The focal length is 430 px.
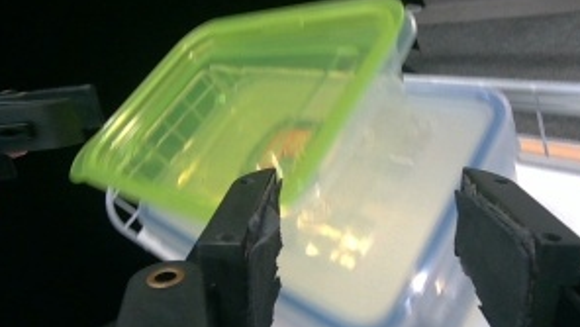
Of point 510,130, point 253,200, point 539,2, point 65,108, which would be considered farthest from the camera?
point 539,2

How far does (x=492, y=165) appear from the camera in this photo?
0.163 metres

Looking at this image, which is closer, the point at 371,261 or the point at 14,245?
the point at 371,261

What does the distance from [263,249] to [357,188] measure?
0.113 meters

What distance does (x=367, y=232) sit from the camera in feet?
0.564

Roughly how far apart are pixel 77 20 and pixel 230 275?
3.879 ft

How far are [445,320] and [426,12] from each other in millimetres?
1939

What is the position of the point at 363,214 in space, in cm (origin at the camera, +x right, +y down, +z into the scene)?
(3.2, 2.2, 17.9)

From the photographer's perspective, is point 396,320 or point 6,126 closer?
point 396,320

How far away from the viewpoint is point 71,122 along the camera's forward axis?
23.6 centimetres

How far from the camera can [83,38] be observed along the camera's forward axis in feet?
3.605

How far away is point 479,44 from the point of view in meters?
1.582

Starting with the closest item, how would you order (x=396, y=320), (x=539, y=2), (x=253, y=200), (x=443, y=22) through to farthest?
(x=253, y=200), (x=396, y=320), (x=539, y=2), (x=443, y=22)

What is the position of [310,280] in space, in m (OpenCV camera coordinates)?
(0.009, 0.047, 0.170)

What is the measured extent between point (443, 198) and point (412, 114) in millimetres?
53

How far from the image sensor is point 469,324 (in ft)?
0.619

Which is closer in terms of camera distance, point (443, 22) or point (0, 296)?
point (0, 296)

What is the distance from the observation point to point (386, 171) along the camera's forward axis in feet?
0.611

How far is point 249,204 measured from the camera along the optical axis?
85mm

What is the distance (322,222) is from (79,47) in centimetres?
109.4

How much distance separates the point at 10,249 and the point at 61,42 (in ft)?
1.642

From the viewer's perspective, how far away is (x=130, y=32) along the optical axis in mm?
1174

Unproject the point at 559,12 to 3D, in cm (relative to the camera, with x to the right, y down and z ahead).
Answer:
(97.9, -55.0, 146.8)
